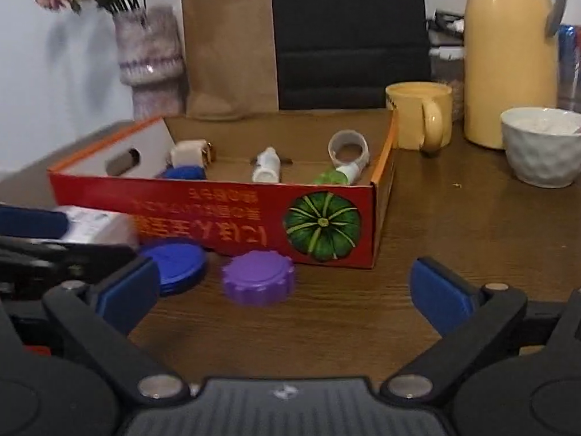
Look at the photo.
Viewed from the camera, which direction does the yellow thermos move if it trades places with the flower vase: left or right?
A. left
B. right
A
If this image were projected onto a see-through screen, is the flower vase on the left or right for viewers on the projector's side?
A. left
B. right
A
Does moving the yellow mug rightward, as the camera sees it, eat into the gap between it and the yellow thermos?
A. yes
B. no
A
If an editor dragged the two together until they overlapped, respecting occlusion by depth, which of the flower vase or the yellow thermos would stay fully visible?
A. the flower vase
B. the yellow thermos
B
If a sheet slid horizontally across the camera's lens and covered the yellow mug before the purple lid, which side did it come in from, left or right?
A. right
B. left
A
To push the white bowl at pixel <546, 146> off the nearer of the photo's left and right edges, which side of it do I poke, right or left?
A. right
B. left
B
